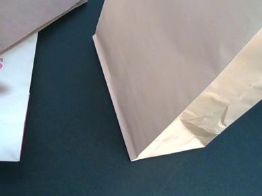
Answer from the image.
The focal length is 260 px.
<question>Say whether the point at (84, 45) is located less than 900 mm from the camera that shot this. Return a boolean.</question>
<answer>True</answer>
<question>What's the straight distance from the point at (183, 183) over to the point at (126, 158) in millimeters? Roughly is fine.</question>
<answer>About 76 mm.</answer>
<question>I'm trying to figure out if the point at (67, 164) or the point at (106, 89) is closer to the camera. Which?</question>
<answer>The point at (67, 164).</answer>
